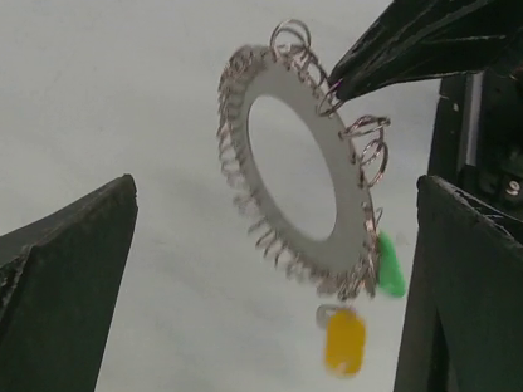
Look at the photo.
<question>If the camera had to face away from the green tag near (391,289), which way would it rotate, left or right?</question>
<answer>Left</answer>
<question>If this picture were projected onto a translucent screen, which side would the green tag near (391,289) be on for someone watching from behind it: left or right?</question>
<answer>Left</answer>
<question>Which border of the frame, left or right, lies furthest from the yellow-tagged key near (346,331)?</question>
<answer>Left</answer>
